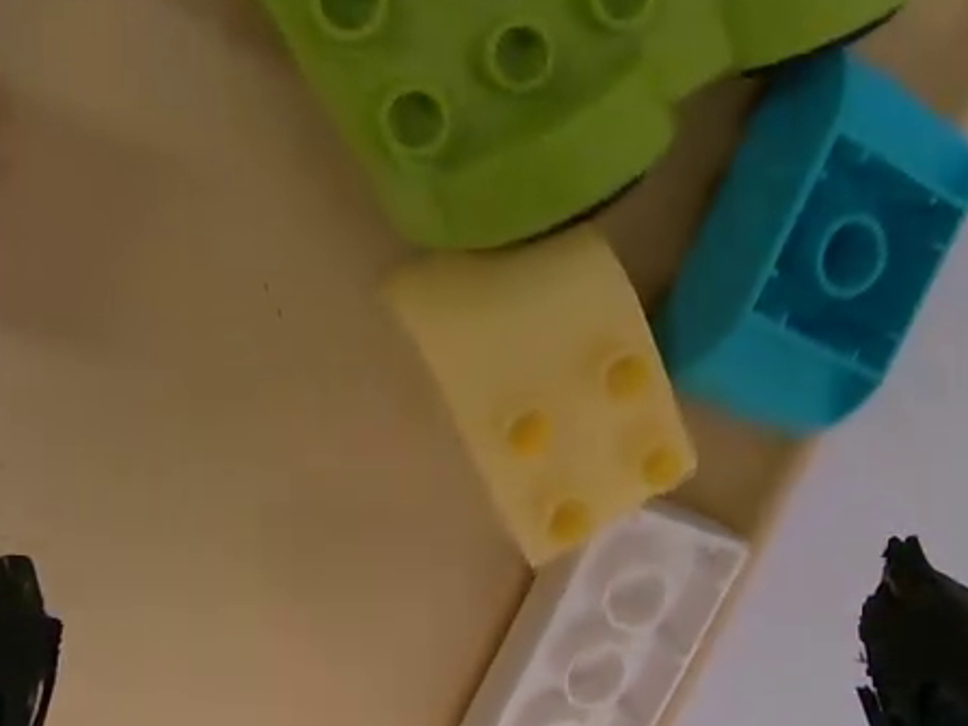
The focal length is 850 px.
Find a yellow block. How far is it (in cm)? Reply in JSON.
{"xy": [543, 381], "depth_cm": 12.2}
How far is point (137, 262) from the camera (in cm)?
12.2
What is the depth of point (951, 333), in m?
0.175
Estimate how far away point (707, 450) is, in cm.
15.8
